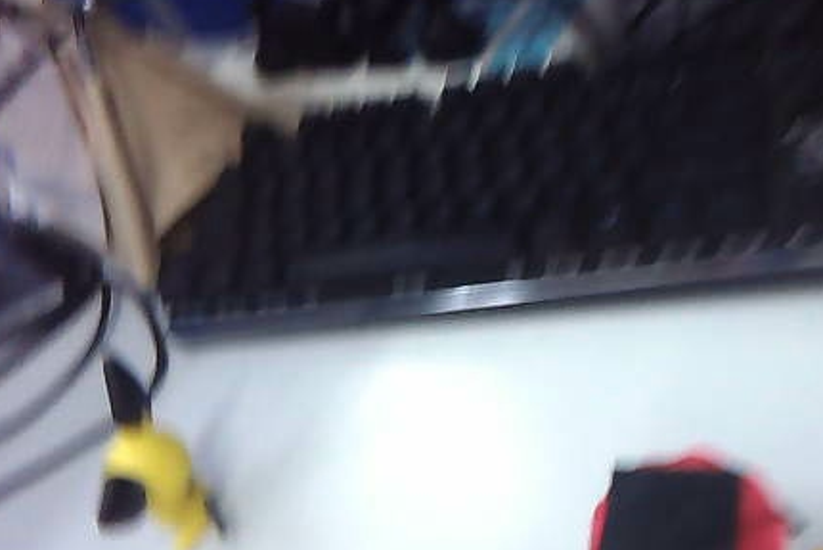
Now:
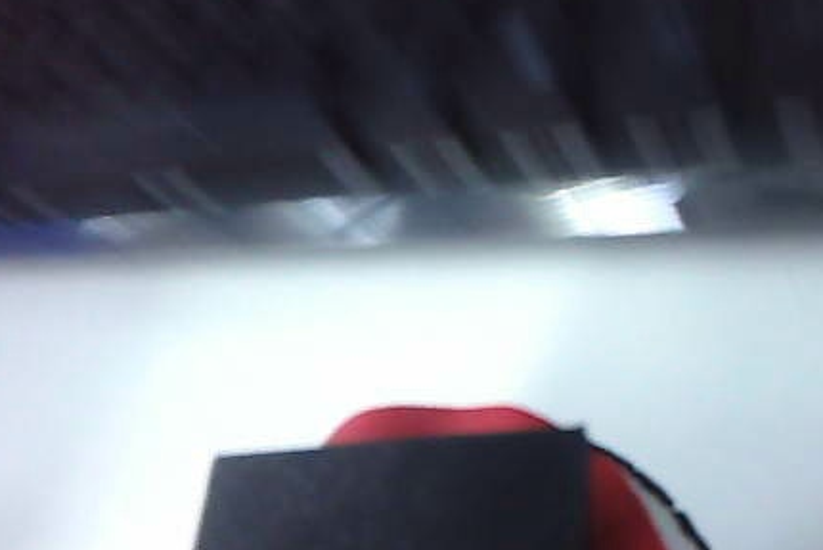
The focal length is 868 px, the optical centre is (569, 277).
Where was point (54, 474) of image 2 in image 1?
[319, 442]
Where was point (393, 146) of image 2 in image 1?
[548, 255]
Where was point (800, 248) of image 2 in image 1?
[734, 307]
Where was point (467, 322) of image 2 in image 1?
[570, 349]
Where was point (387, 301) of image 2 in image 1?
[522, 343]
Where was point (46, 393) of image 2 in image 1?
[304, 405]
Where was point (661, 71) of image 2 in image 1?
[675, 223]
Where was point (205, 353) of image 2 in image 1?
[412, 375]
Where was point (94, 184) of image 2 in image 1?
[362, 282]
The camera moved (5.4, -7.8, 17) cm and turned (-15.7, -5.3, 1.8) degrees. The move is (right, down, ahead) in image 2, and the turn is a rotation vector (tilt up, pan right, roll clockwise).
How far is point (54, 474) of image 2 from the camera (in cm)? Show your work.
Match in image 1: (319, 442)
Lens distortion: small
Corrected for the turn = (319, 442) rotated by (15.7, 5.3, -1.8) degrees = (409, 207)
Disparity in x = 409 − 54 = 355 px
Pixels from centre = 409 − 569 = -160 px
Depth = (focal length × move right − pixels from centre × move ahead) ÷ disparity = (868 × 5.4 − (-160) × 17) ÷ 355 = (4687.2 − (-2720)) ÷ 355 = 7407.2 ÷ 355 = 20.9 cm
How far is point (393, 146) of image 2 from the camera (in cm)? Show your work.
Match in image 1: (548, 255)
Lens distortion: small
Corrected for the turn = (548, 255) rotated by (15.7, 5.3, -1.8) degrees = (625, 8)
Disparity in x = 625 − 393 = 232 px
Pixels from centre = 625 − 569 = 56 px
Depth = (focal length × move right − pixels from centre × move ahead) ÷ disparity = (868 × 5.4 − 56 × 17) ÷ 232 = (4687.2 − 952) ÷ 232 = 3735.2 ÷ 232 = 16.1 cm
